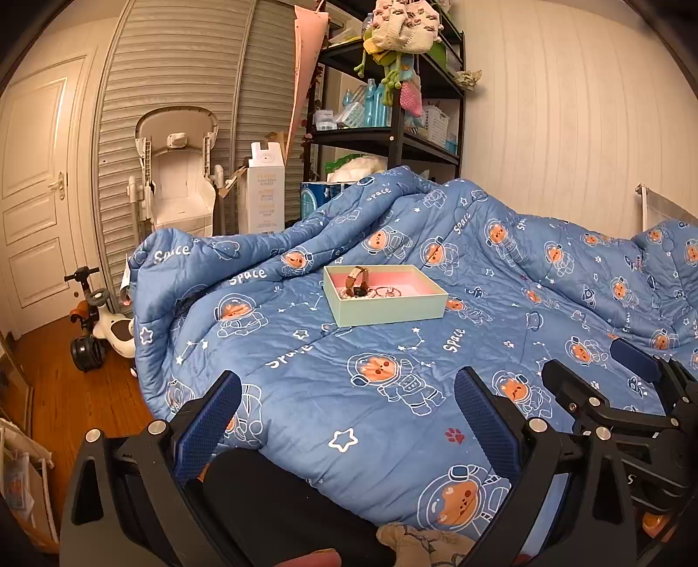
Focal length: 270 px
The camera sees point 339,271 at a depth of 543 mm.
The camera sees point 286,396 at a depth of 271 mm.
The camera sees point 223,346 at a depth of 334 mm.
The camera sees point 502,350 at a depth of 383 mm.
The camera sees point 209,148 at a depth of 1153 mm.
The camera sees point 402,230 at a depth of 609 mm.
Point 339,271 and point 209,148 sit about 1211 mm from each other.
